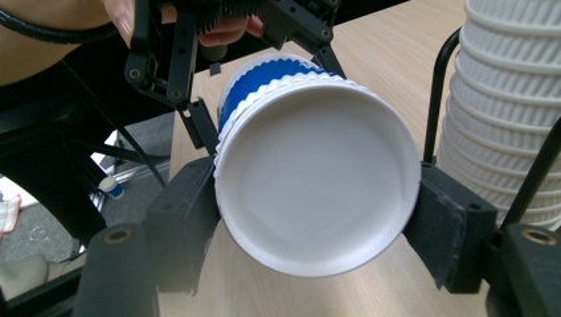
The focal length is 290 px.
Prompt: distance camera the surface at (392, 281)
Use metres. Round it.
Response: 0.20m

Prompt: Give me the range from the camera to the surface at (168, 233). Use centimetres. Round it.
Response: 7cm

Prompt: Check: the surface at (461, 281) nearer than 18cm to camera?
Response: yes

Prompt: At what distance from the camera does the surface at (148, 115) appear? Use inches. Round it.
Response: 60in

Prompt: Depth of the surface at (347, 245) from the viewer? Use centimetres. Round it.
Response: 9cm

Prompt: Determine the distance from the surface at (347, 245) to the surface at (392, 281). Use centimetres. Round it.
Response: 14cm

